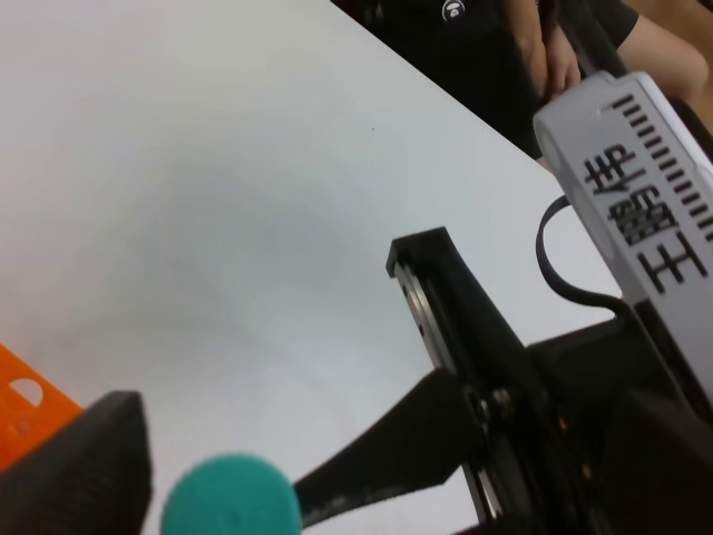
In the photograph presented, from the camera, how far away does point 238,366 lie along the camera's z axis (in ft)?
1.27

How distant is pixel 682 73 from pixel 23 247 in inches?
35.03

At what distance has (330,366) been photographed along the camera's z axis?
41.0 centimetres

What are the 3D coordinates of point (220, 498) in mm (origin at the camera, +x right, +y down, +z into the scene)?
(-22, 35, 104)

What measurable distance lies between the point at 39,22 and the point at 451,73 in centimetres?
45.9

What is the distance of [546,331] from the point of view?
1.602 feet

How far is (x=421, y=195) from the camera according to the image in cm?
50.6

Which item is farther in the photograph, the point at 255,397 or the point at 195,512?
the point at 255,397

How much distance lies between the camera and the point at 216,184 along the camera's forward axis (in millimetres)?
443

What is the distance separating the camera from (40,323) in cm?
35.7

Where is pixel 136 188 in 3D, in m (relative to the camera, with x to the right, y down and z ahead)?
(-0.141, -0.051, 0.422)

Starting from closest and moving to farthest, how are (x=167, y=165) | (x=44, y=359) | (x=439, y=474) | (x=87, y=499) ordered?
(x=87, y=499), (x=439, y=474), (x=44, y=359), (x=167, y=165)

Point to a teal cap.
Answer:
(230, 499)

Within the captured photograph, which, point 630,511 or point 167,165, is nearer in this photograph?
point 630,511

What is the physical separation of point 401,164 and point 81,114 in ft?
0.73

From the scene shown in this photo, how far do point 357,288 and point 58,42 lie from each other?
261 mm

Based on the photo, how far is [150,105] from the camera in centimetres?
45.8

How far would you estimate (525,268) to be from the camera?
1.679 feet
